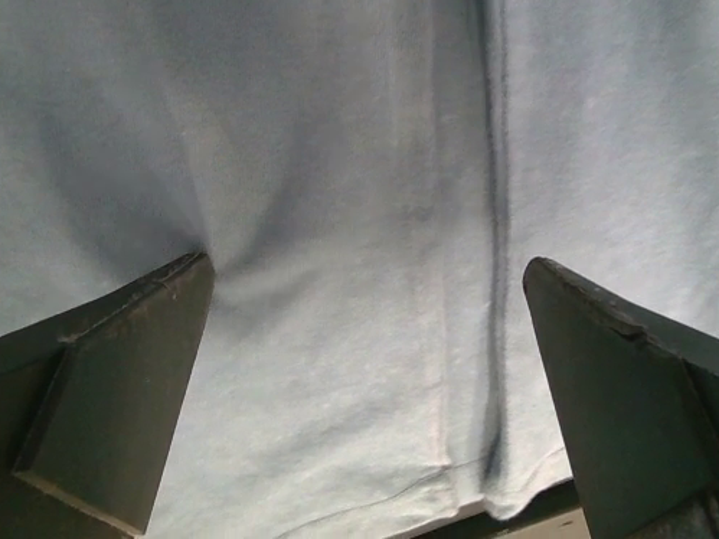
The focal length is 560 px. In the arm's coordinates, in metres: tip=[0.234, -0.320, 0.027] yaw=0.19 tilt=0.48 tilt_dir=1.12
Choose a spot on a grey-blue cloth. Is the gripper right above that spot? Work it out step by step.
Grey-blue cloth: at (381, 77)
Where the gripper would land: (350, 241)
Error right in the image ~ 0.007 m
Error up in the image ~ 0.048 m
Image right, in the arm's axes = (cos(yaw), sin(yaw)) = (cos(0.19), sin(0.19)) = (0.982, 0.189)
Image up, in the arm's axes = (-sin(yaw), cos(yaw)) = (-0.189, 0.982)
Move = error right * image right + error up * image up = 0.007 * (0.982, 0.189) + 0.048 * (-0.189, 0.982) = (-0.002, 0.048) m
Target = tip + move = (0.234, -0.320) + (-0.002, 0.048) = (0.232, -0.272) m
Length of the move = sqrt((-0.002)**2 + 0.048**2) = 0.048 m
Lined up (within 0.02 m)? 0.048 >= 0.02, so no
